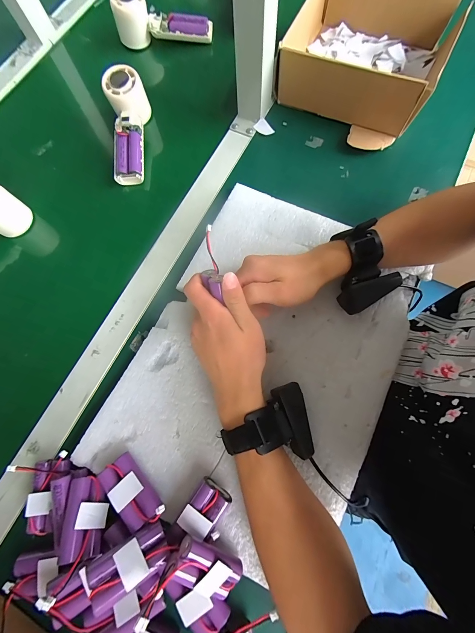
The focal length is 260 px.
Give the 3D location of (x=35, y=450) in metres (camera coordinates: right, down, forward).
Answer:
(-0.233, 0.155, 0.302)

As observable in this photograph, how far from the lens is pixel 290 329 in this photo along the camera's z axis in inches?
12.60

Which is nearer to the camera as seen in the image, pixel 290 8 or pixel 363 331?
pixel 363 331

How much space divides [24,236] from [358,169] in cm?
51.2

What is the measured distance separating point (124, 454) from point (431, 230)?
406mm

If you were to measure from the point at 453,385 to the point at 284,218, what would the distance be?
0.264 m

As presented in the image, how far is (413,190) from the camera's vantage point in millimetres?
366

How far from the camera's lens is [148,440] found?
290 millimetres

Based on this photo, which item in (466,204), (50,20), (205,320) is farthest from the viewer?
(50,20)

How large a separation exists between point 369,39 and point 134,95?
1.294 feet

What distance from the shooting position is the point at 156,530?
25.0 cm

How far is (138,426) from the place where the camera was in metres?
0.294

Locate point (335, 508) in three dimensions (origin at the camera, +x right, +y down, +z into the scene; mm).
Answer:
(101, 198, 270)

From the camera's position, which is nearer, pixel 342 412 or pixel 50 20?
pixel 342 412

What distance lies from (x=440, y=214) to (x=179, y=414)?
364mm

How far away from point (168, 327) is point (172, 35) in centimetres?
52.2

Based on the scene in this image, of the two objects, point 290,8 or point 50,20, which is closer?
point 50,20

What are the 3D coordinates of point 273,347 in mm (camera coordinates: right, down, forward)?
(44, 38, 317)

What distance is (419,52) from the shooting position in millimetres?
417

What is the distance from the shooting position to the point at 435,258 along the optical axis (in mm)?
309

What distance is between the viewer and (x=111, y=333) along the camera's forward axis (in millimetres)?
335

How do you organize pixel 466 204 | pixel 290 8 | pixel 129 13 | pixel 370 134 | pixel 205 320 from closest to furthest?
pixel 205 320, pixel 466 204, pixel 370 134, pixel 129 13, pixel 290 8

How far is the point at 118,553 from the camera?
229 millimetres
